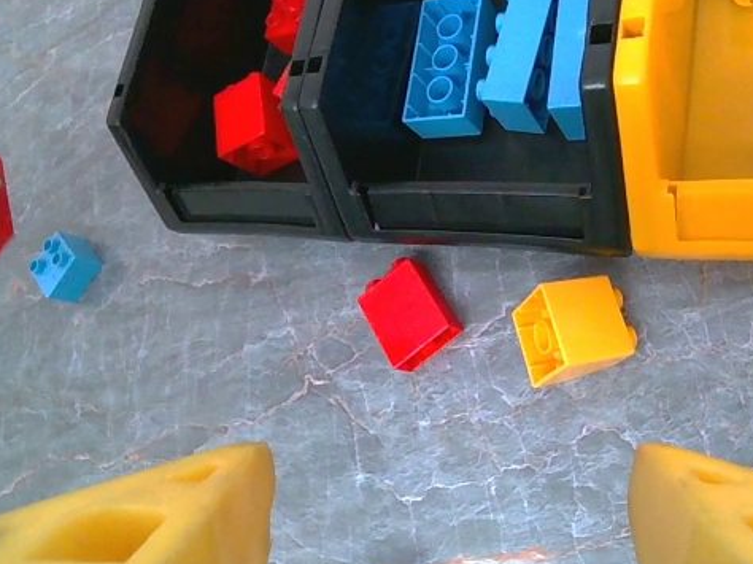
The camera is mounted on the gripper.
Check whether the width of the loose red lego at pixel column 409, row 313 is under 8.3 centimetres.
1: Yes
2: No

1

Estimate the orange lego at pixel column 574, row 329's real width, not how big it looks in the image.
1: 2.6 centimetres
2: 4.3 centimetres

2

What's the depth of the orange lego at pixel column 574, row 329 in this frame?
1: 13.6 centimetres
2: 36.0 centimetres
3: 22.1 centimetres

3

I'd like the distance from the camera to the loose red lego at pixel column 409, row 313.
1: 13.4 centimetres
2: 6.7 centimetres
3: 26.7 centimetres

3

